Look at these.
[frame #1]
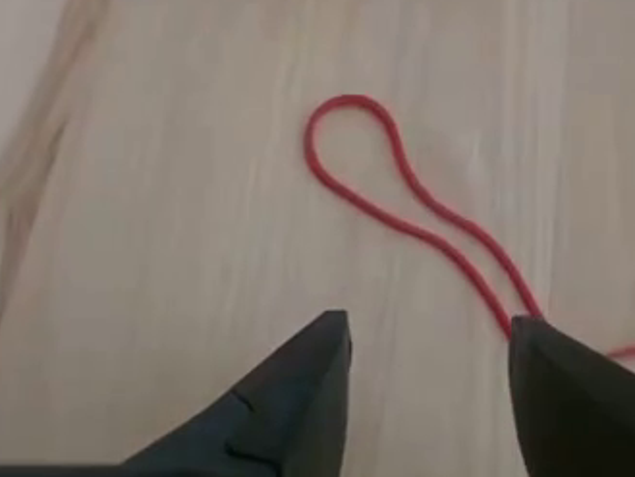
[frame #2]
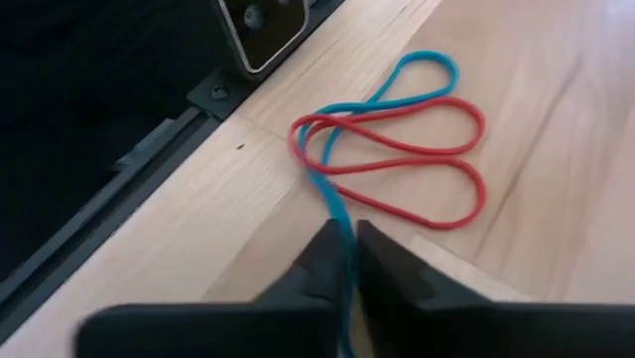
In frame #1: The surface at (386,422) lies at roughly 16.1 cm from the camera.
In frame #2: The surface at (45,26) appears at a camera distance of 43.5 cm.
